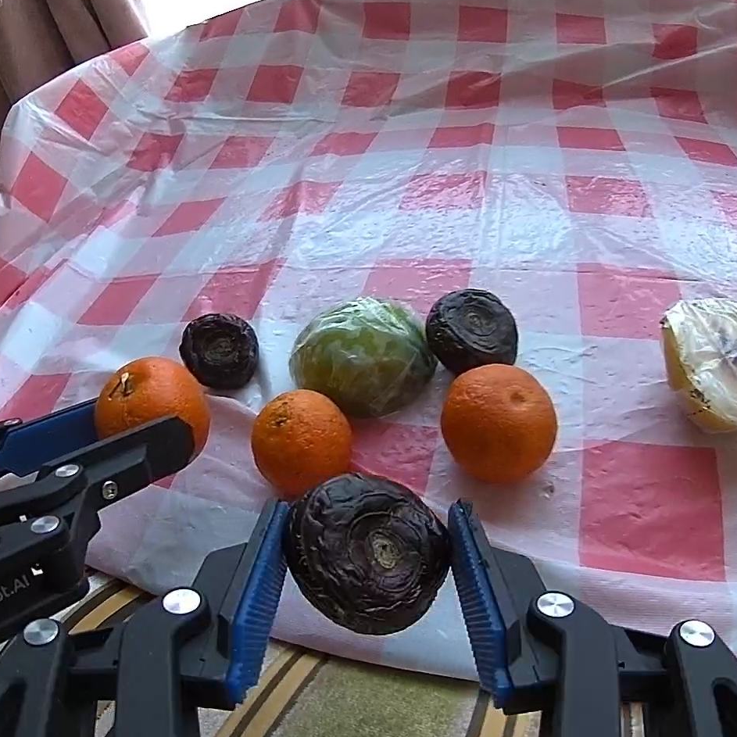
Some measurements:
Width-wise, the green fruit near (364, 353) comes in at 6 cm.
Given the green fruit near (364, 353) and the small dark fruit near (364, 547), the farther one from the lens is the green fruit.
The 3D distance between the red-and-white checked plastic cloth near (590, 141) and the green fruit near (364, 353) comes to 31 cm.
The red-and-white checked plastic cloth has a depth from the camera of 33 cm.
